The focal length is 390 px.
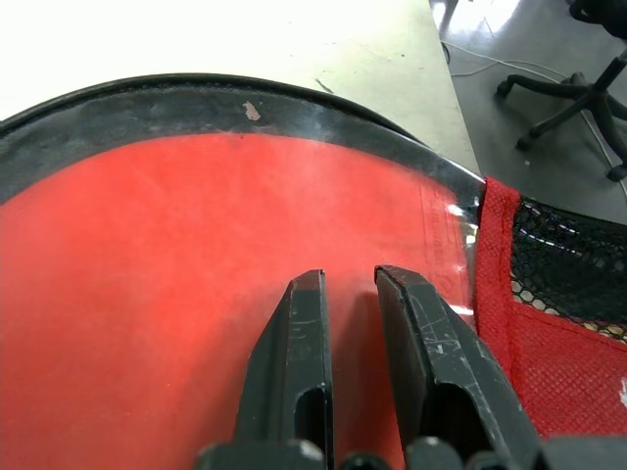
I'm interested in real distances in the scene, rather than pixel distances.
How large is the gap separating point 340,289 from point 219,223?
43 mm

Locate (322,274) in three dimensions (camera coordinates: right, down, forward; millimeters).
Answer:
(2, 8, 98)

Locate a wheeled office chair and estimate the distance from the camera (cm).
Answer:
(579, 88), 115.5 cm

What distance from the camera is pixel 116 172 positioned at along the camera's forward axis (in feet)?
0.404

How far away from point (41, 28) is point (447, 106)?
0.209 m

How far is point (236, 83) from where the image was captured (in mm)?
145

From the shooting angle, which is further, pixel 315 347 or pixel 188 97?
pixel 188 97

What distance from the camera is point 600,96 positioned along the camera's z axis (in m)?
1.100

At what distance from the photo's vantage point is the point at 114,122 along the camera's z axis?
0.133m

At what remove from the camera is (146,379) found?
93mm

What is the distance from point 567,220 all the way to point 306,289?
0.101 metres

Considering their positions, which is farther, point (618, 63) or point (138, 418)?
point (618, 63)

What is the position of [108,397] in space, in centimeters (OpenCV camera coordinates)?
(-4.9, 3.7, 9.0)

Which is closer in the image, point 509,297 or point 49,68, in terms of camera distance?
point 509,297

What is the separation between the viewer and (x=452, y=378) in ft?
0.200

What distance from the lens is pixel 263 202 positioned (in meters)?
0.127

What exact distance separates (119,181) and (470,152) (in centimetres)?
15.4

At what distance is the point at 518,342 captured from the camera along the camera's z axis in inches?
4.29
